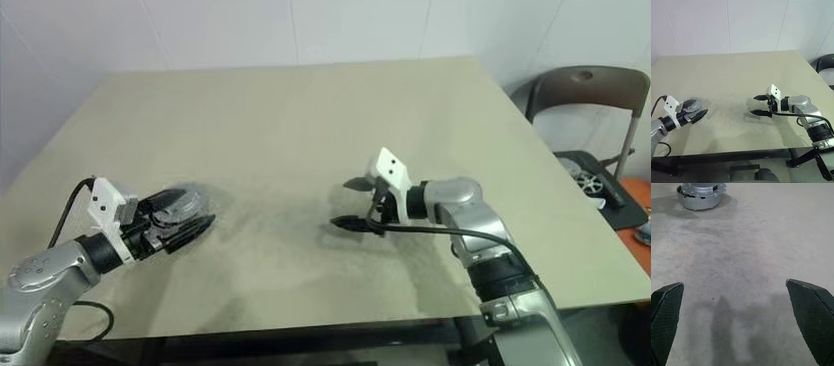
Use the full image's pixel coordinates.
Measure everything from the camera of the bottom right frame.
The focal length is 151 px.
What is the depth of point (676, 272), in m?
0.193
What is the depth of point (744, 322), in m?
0.149
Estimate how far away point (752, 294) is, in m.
0.169
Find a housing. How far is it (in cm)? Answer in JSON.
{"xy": [702, 194], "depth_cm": 28.1}
